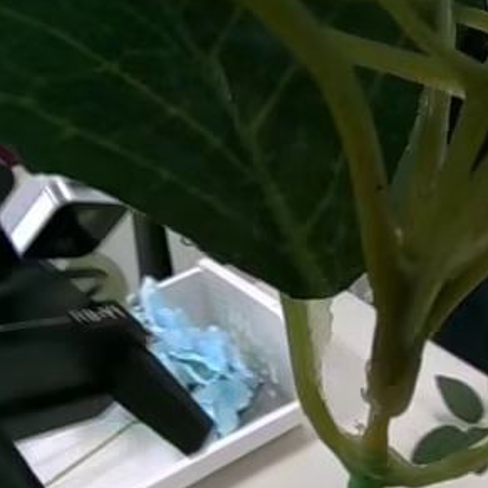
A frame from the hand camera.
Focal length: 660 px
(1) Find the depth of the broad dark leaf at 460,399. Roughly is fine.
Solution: The broad dark leaf at 460,399 sits about 25in away.
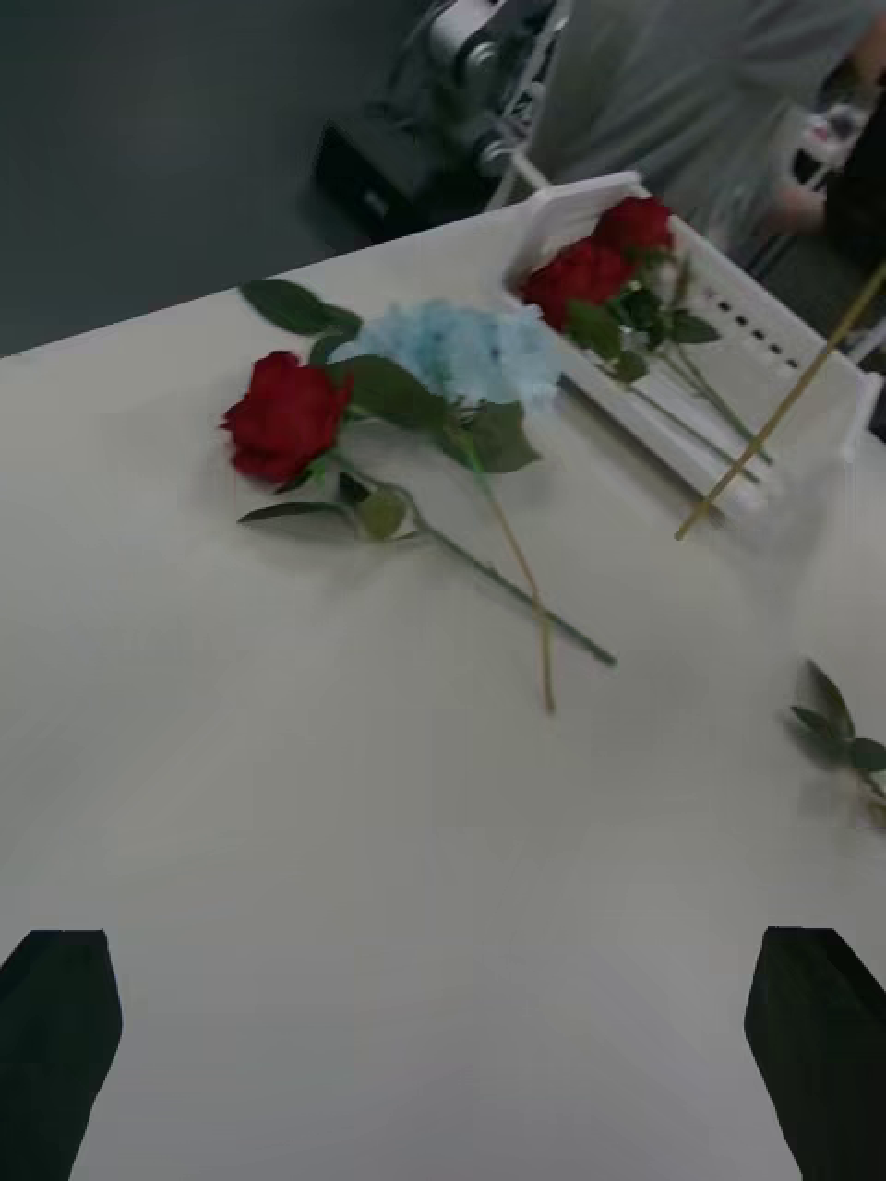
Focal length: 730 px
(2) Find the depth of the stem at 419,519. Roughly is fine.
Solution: The stem at 419,519 sits about 20in away.
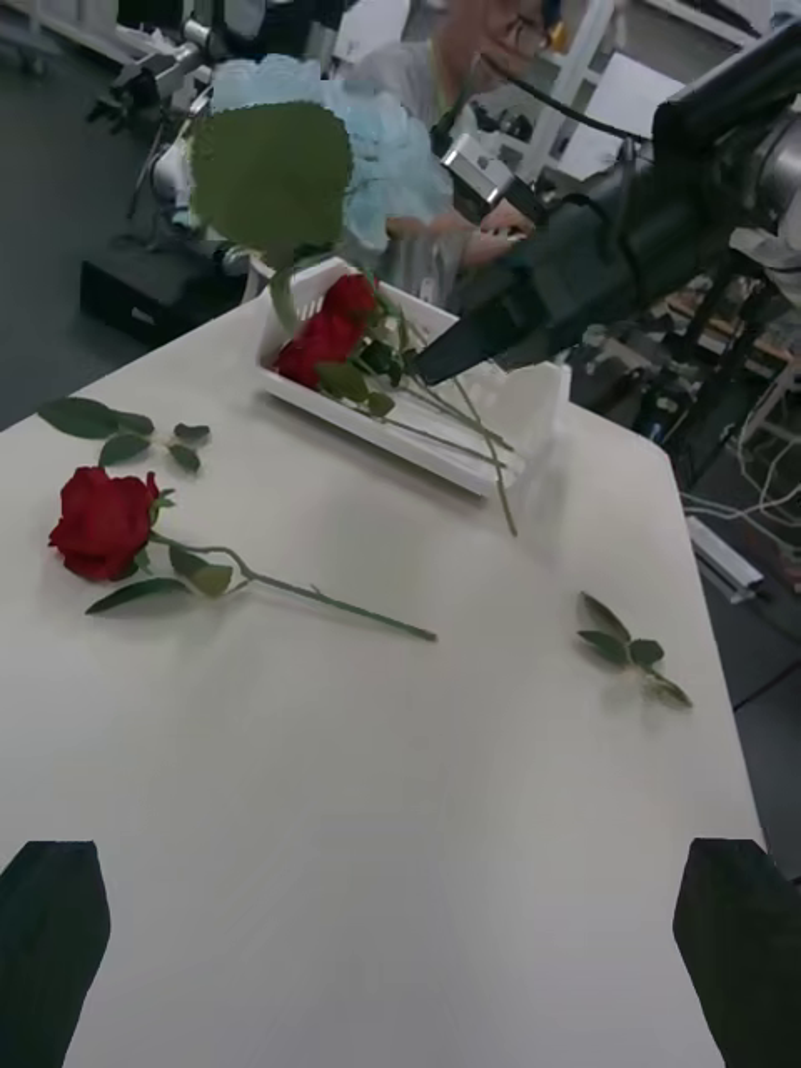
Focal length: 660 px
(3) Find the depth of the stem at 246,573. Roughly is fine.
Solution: The stem at 246,573 sits about 21in away.
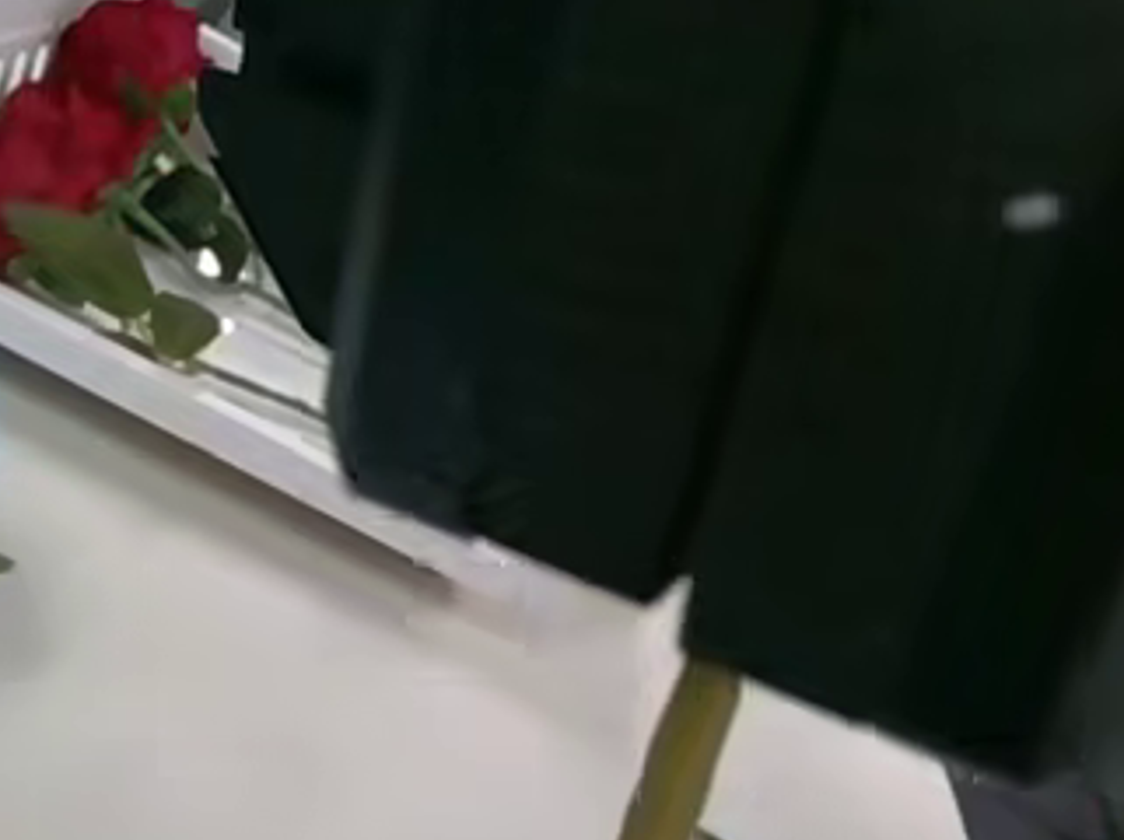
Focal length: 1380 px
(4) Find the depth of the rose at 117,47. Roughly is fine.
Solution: The rose at 117,47 sits about 28in away.
